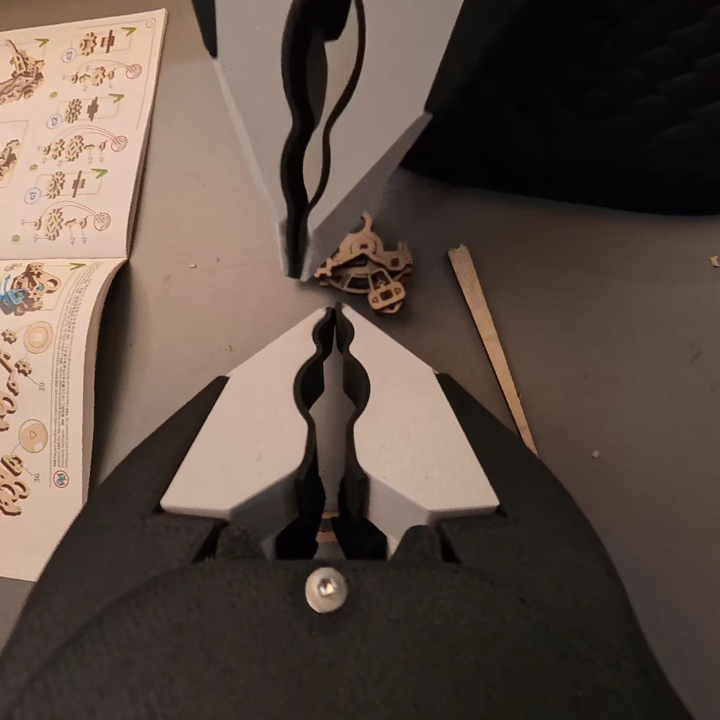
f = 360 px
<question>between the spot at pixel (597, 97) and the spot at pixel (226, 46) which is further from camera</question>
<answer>the spot at pixel (597, 97)</answer>
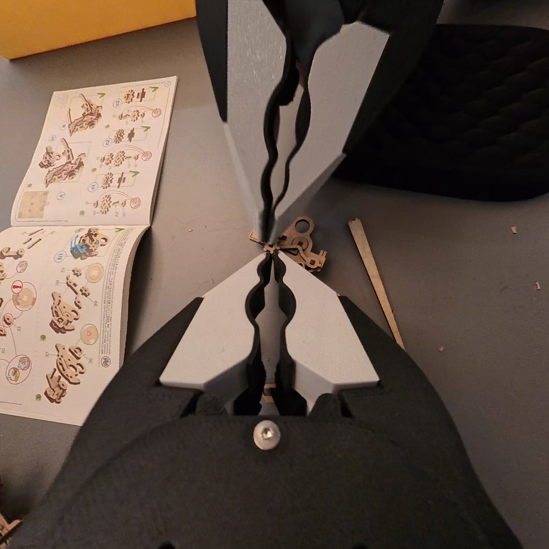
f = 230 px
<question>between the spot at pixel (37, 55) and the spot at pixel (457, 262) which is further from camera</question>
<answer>the spot at pixel (37, 55)</answer>
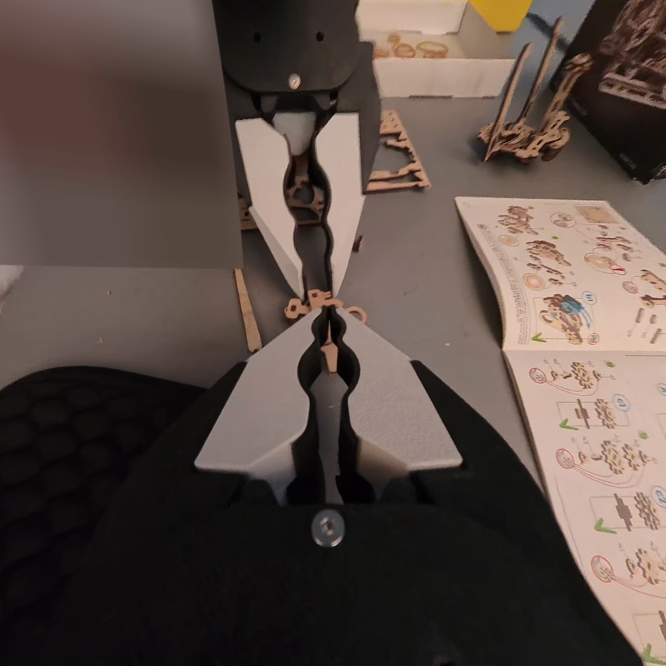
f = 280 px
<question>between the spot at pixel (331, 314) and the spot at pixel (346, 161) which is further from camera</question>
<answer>the spot at pixel (346, 161)</answer>
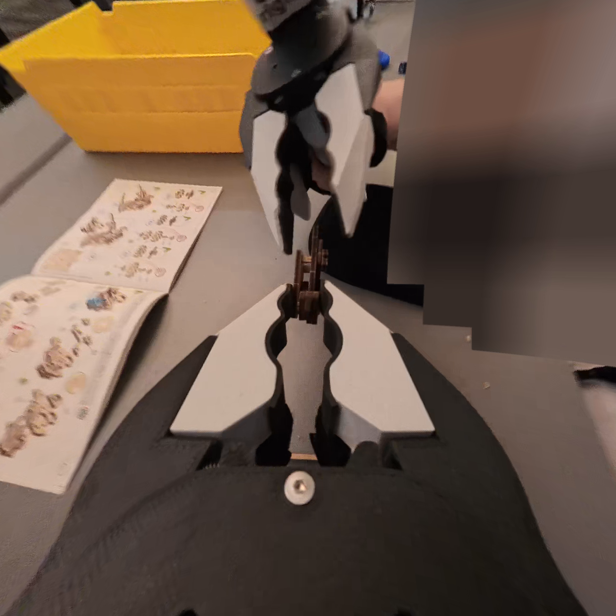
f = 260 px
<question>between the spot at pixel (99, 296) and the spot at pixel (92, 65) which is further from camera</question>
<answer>the spot at pixel (92, 65)</answer>
